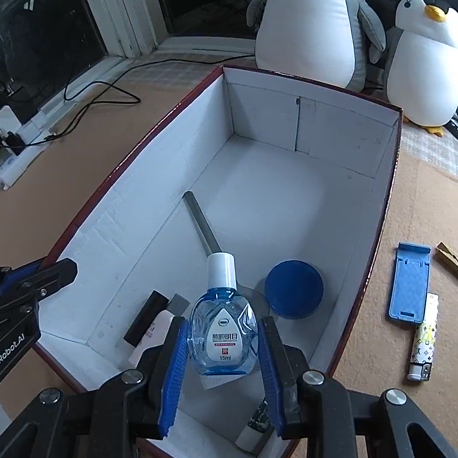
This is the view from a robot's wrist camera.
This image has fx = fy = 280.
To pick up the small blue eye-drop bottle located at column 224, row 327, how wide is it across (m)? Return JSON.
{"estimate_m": 0.027}
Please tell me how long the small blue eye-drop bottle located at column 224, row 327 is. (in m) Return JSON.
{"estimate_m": 0.055}
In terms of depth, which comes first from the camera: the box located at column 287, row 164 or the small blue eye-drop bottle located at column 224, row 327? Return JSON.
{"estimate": "small blue eye-drop bottle"}
